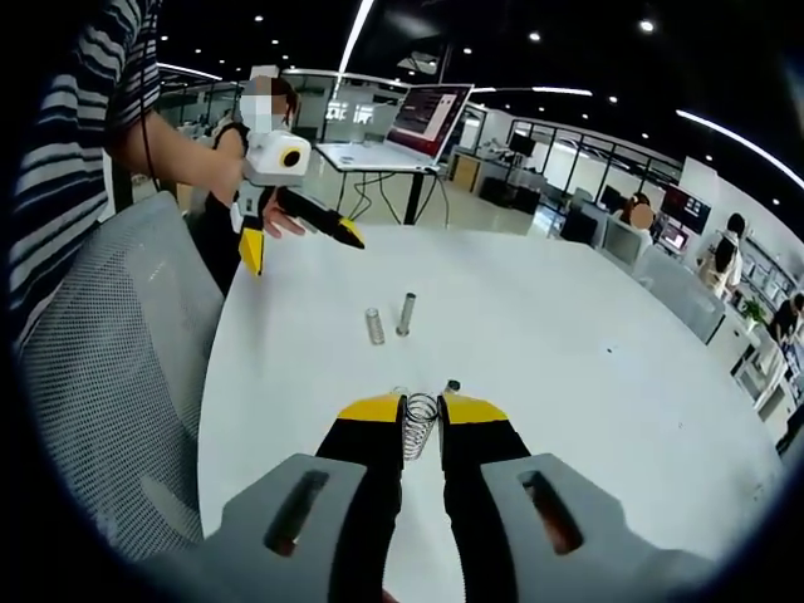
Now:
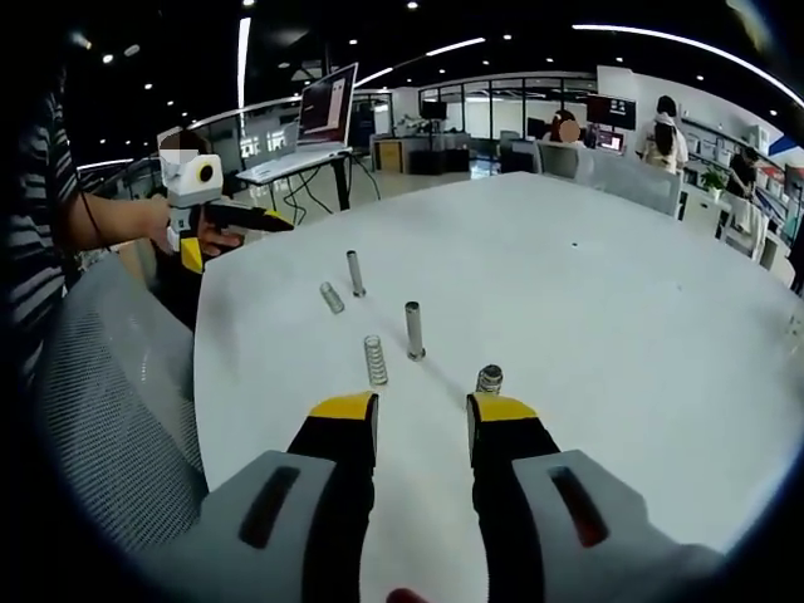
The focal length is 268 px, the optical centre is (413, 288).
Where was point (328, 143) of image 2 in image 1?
[418, 153]
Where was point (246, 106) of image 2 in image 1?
[347, 72]
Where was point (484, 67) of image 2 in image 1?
[582, 120]
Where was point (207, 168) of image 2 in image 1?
[294, 154]
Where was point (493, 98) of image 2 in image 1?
[579, 152]
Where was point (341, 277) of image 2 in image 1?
[390, 307]
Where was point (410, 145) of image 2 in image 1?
[488, 169]
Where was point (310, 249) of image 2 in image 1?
[367, 256]
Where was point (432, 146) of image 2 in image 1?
[508, 178]
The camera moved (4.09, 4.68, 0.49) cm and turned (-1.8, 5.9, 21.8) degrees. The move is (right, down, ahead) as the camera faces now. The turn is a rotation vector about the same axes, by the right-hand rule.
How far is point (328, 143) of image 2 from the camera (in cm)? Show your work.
Same point in image 1: (418, 153)
Lens distortion: too large to triangulate
Depth by eye ≈ 65.2 cm
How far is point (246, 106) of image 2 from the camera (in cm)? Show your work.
Same point in image 1: (347, 72)
Lens distortion: too large to triangulate
Depth by eye ≈ 371.6 cm
